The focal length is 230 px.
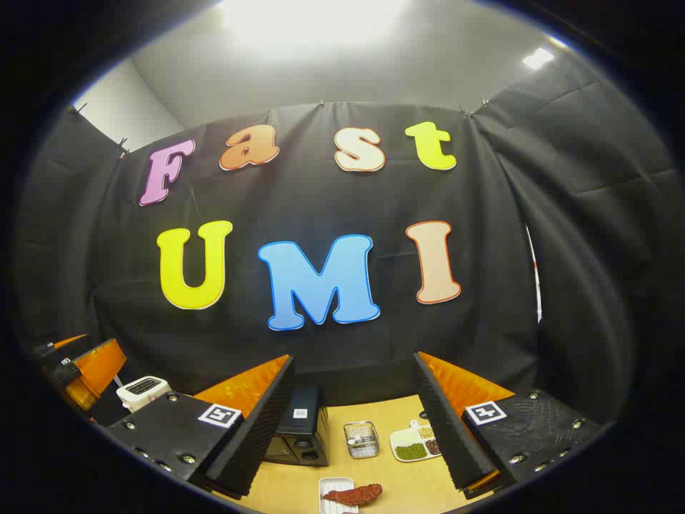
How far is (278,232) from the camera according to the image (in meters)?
0.678

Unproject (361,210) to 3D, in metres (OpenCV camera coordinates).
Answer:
(0.060, -0.171, 0.721)

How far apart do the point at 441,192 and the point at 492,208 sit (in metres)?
0.224

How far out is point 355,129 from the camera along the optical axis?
2.528ft

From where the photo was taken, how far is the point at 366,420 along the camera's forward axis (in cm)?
52.0

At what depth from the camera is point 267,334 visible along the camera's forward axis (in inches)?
24.82

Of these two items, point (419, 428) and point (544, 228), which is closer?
point (419, 428)

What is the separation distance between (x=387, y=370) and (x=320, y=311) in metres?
0.318

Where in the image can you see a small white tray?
[325,489]

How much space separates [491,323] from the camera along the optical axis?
0.671 m

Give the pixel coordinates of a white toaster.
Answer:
(143, 390)

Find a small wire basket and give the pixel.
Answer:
(360, 437)

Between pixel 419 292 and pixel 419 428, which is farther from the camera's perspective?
pixel 419 292

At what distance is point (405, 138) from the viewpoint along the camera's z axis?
0.790m

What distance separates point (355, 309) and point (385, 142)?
70.4 cm

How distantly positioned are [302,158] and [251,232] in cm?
34.0

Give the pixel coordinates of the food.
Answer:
[354,494]

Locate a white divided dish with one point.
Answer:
[398, 441]

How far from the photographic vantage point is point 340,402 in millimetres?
617

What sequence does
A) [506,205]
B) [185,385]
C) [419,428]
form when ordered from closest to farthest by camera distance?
1. [419,428]
2. [185,385]
3. [506,205]

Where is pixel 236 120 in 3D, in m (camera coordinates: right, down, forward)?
(-0.443, -0.642, 0.708)

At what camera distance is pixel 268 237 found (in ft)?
2.203
